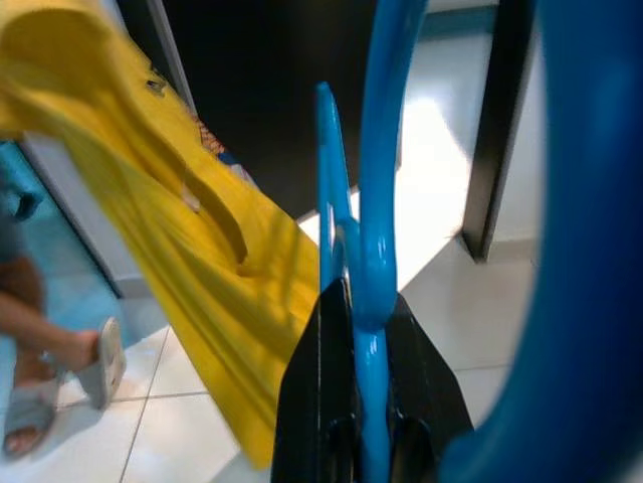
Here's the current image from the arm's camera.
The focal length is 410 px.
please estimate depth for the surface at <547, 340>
roughly 5.2 centimeters
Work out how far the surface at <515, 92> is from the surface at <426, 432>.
roughly 95.5 centimeters
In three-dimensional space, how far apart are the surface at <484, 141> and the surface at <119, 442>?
roughly 110.1 centimeters
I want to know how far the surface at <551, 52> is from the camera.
roughly 5.1 centimeters
